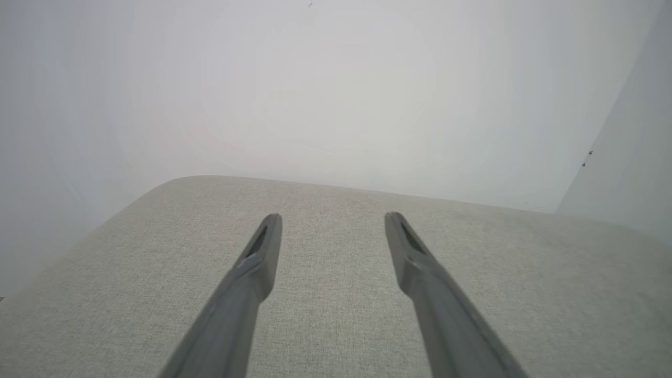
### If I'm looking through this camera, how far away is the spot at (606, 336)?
0.259 m.

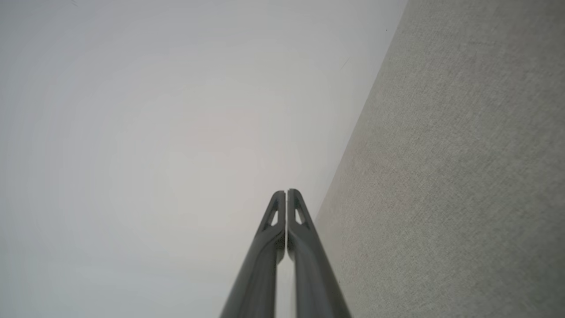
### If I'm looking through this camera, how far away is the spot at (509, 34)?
0.139 m.

